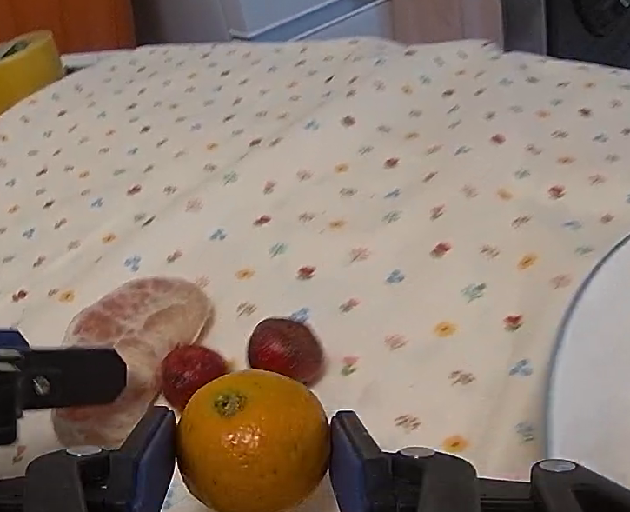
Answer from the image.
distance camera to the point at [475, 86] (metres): 0.366
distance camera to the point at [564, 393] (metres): 0.157
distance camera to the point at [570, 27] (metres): 1.508
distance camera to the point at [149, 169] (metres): 0.361
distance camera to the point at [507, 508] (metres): 0.088
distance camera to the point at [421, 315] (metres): 0.237
